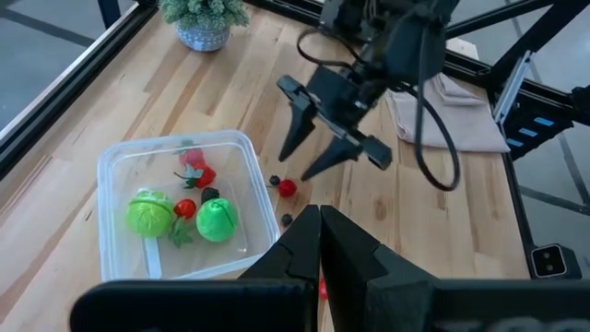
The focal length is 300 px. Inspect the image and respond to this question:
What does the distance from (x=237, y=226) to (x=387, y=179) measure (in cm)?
26.4

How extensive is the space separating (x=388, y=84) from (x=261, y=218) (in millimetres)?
232

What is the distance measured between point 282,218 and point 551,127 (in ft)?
2.69

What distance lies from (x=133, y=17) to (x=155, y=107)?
0.20m

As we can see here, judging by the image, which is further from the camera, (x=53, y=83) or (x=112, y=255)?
(x=53, y=83)

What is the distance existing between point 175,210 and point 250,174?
111mm

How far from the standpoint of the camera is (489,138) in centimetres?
62.1

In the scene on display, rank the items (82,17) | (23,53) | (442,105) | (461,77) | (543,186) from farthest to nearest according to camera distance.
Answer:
(543,186)
(82,17)
(23,53)
(461,77)
(442,105)

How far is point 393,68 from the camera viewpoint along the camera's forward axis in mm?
313

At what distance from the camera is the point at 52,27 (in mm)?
1528

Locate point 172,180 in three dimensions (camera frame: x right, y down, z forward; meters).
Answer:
(-0.168, 0.015, 0.401)

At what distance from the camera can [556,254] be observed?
0.45m

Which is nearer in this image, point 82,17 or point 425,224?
point 425,224

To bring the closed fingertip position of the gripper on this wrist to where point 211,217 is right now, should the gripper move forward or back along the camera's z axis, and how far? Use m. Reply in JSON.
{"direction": "forward", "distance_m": 0.244}

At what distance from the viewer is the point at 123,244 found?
342 mm

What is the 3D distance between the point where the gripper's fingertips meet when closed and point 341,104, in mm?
265

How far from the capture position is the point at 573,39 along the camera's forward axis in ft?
7.07

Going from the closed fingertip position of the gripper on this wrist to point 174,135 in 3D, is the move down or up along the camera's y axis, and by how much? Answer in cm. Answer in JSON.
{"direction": "up", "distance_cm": 7.0}

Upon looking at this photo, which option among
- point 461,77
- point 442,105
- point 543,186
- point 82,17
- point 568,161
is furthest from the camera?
point 568,161

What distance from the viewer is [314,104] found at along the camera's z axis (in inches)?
14.42

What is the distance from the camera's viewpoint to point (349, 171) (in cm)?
48.8

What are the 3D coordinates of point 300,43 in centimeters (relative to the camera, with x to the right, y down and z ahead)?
(0.7, -26.8, 63.5)

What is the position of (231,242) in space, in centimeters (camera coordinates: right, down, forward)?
(-8.3, 9.2, 37.9)

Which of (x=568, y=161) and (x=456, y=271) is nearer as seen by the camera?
(x=456, y=271)

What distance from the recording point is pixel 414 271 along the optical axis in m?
0.06

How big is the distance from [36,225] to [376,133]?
0.51m

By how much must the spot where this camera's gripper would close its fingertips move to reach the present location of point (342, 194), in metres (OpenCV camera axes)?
(0.059, 0.019, 0.352)
